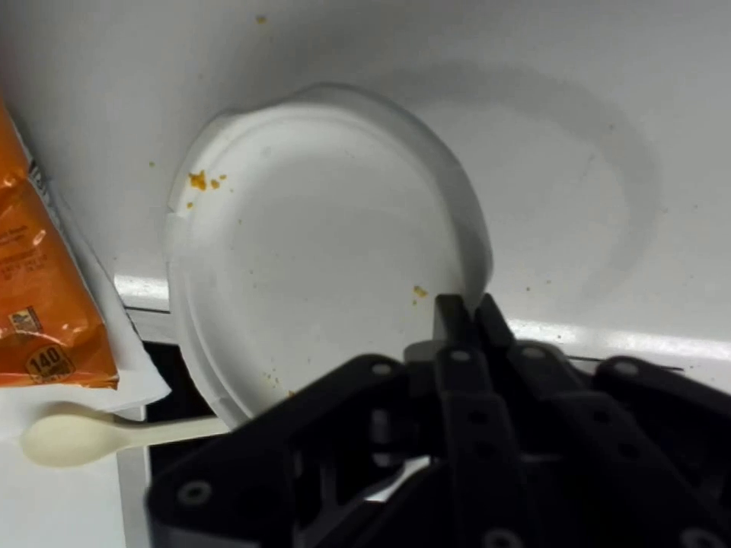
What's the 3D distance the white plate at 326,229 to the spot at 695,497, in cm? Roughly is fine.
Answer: around 14 centimetres
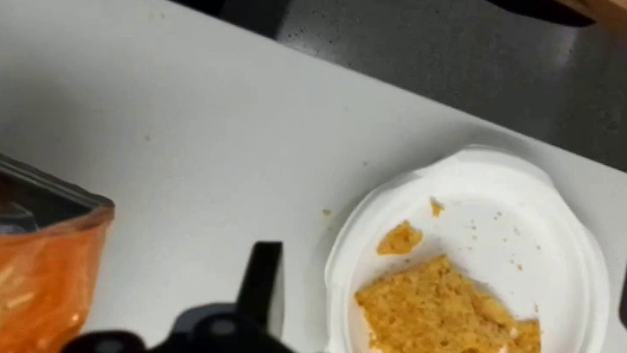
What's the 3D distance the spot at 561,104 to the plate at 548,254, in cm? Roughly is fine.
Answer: around 104 centimetres
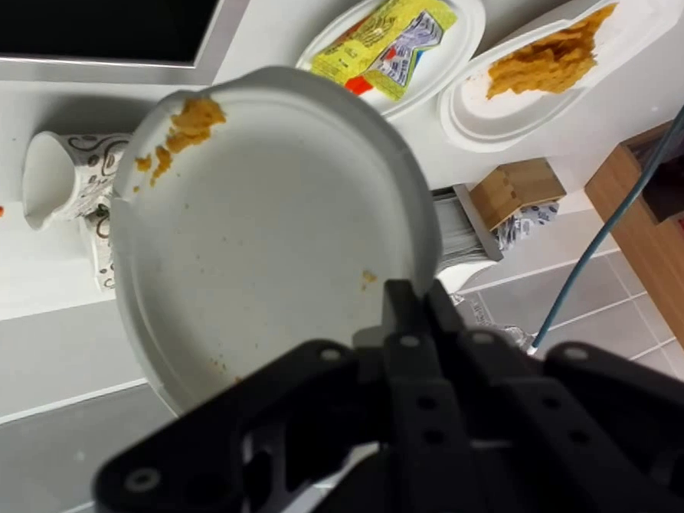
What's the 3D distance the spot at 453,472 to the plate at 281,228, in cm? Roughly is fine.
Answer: around 13 centimetres
